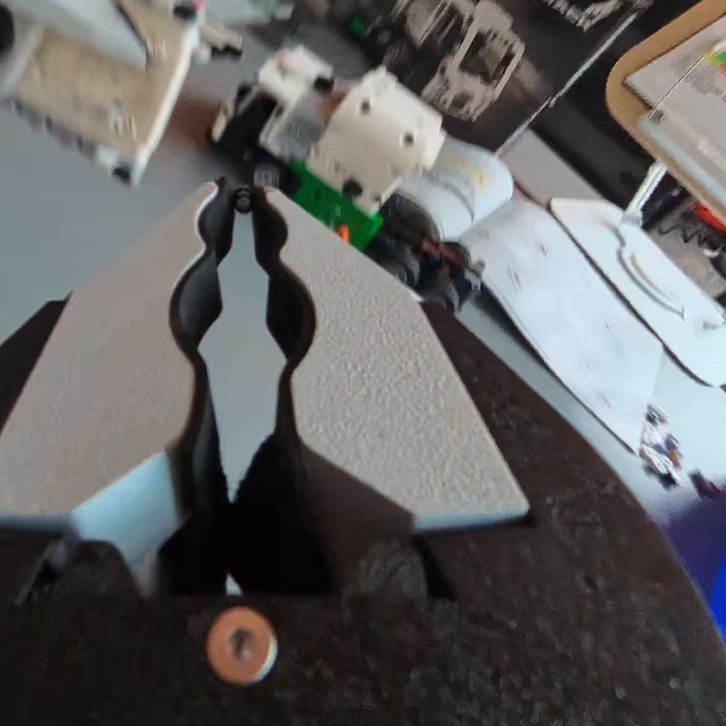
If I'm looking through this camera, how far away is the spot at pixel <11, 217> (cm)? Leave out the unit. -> 25.3
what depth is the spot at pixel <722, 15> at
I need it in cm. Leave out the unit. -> 53.4
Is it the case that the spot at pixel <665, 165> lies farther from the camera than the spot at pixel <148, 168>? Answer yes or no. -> Yes
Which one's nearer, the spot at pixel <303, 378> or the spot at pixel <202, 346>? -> spot at pixel <303, 378>
